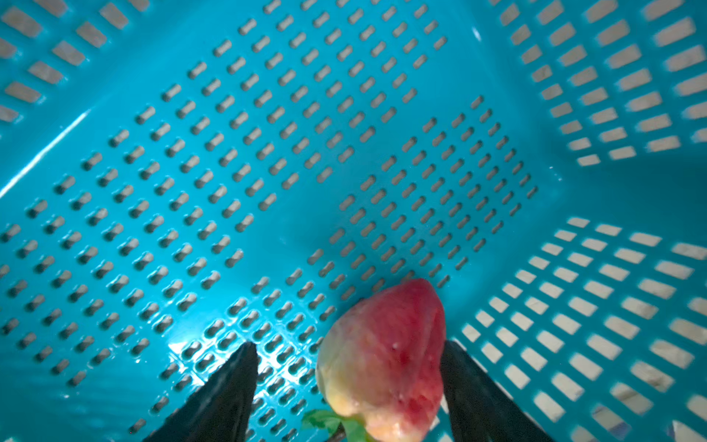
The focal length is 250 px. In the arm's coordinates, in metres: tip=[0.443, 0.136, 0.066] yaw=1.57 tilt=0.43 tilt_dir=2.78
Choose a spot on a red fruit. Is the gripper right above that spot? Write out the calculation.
Red fruit: at (379, 378)
Going straight down, the gripper lands at: (341, 341)
Gap right in the image: about 0.013 m
Gap up in the image: about -0.008 m
Image right, in the arm's axes = (cos(yaw), sin(yaw)) = (cos(1.57), sin(1.57)) = (0.001, 1.000)
Image up, in the arm's axes = (-sin(yaw), cos(yaw)) = (-1.000, 0.001)
Move = gap right * image right + gap up * image up = 0.013 * (0.001, 1.000) + (-0.008) * (-1.000, 0.001) = (0.008, 0.013) m
Target = tip + move = (0.443, 0.136) + (0.008, 0.013) = (0.451, 0.149) m
Length of the move = sqrt(0.008^2 + 0.013^2) = 0.015 m
Lined up (within 0.02 m)? 0.015 < 0.02, so yes
